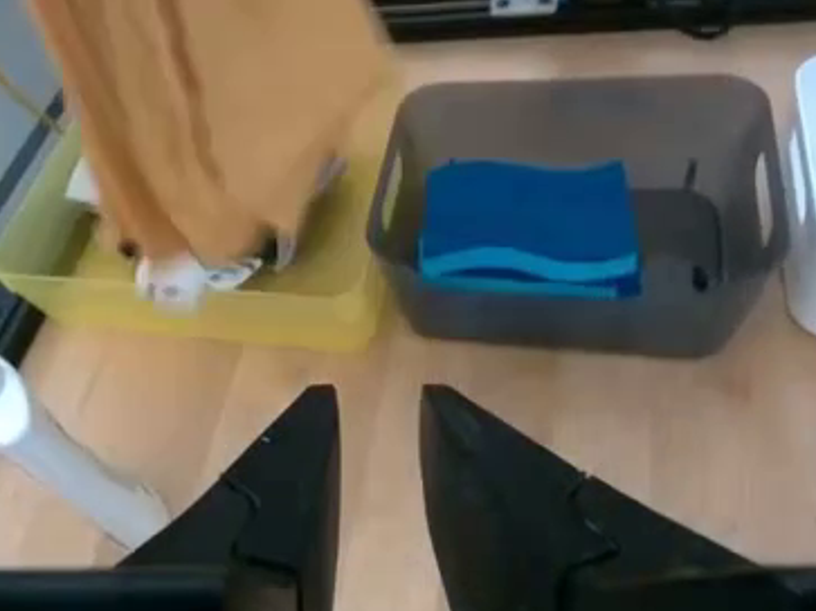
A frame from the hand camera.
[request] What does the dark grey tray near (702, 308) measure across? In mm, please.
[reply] 201 mm.
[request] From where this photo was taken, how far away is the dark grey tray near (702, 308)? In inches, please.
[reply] 14 in.
